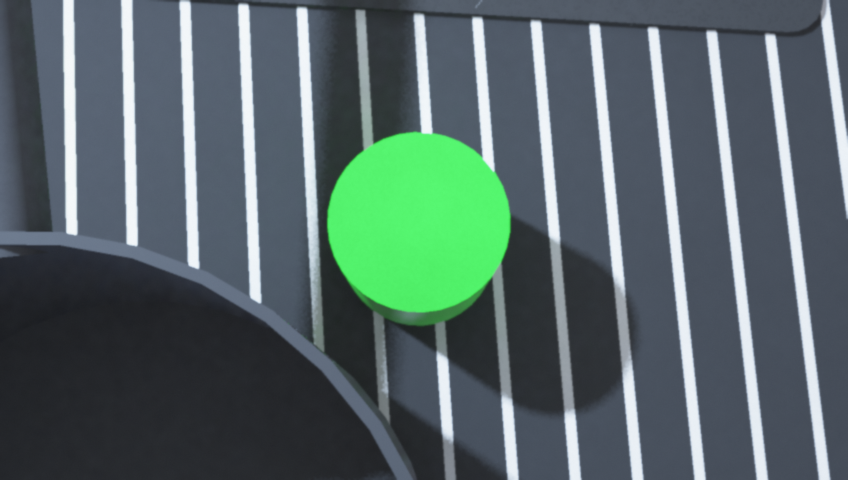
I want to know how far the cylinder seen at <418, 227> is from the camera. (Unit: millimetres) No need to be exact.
About 290 millimetres from the camera.
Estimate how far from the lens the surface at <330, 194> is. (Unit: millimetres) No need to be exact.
349 millimetres or so.
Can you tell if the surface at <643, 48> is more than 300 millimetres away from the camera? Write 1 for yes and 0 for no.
1
